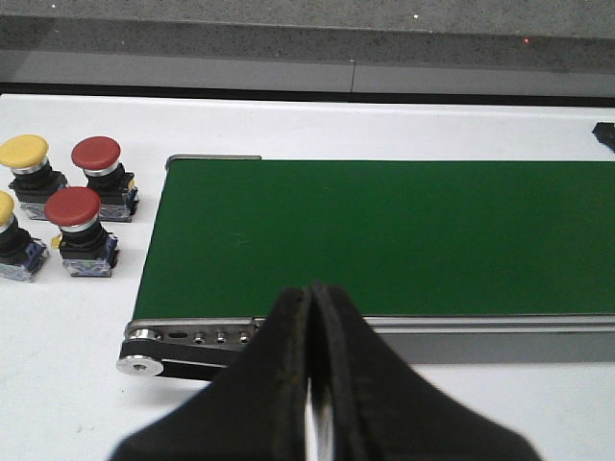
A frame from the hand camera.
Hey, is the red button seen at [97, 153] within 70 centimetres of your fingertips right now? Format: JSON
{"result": true}
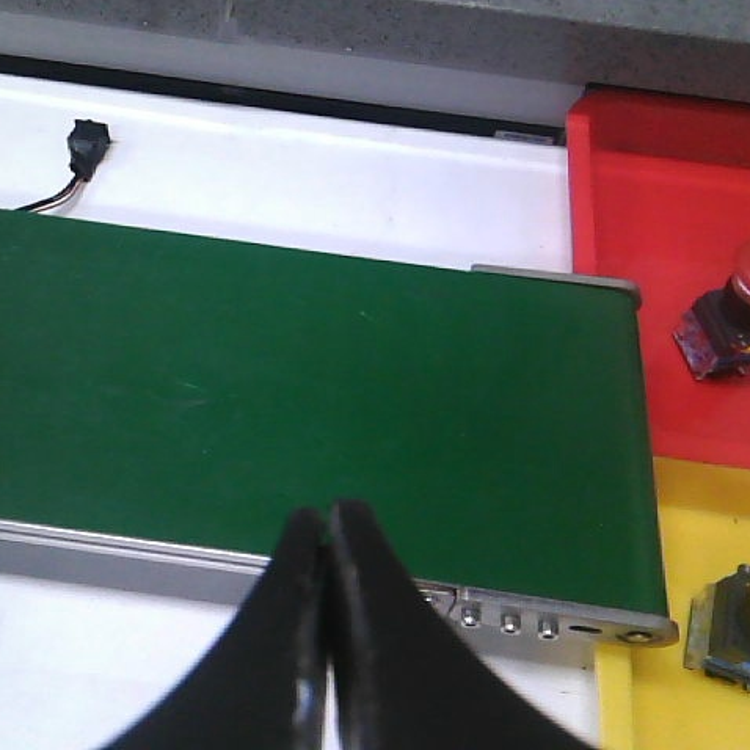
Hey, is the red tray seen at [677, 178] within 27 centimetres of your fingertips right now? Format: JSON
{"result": false}
